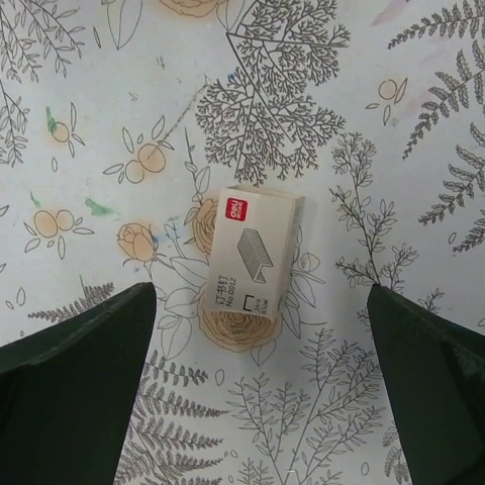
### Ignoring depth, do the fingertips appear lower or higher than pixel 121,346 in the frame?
higher

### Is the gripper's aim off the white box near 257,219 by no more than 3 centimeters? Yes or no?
yes

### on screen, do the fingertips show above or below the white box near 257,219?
below

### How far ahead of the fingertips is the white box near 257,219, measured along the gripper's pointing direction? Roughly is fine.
3 centimeters

